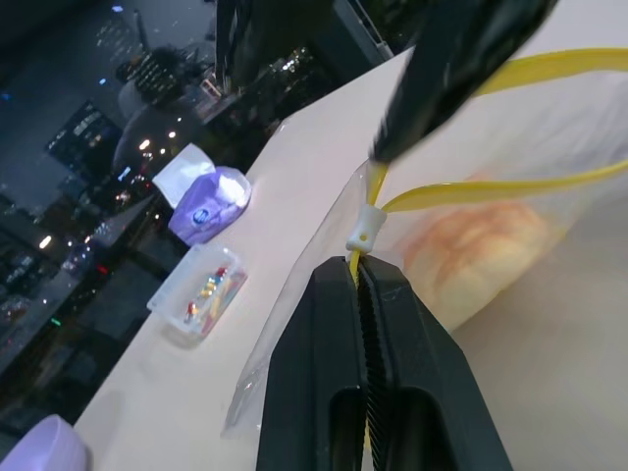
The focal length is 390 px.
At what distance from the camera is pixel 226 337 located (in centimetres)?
38.4

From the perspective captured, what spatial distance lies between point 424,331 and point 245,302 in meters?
0.353

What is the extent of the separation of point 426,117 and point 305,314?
0.143 ft

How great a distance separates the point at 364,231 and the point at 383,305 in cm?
3.1

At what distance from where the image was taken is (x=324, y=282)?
0.260 ft

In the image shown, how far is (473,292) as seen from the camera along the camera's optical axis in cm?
17.7

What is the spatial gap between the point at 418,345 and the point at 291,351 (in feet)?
0.070

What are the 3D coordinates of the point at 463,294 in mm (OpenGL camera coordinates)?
(68, -27, -177)

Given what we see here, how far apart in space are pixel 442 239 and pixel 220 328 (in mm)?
281

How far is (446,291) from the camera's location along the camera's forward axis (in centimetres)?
17.8

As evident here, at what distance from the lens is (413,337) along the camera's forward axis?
0.216 ft

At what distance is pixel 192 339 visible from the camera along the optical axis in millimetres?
427

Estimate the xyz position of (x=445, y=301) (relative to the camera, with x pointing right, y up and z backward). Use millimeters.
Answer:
(61, -30, -178)

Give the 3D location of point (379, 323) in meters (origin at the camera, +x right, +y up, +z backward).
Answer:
(0.012, -0.015, -0.069)

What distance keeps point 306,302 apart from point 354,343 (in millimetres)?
15

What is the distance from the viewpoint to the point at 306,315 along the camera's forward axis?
73 mm

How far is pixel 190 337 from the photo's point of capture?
0.432 m

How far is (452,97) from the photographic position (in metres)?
0.072
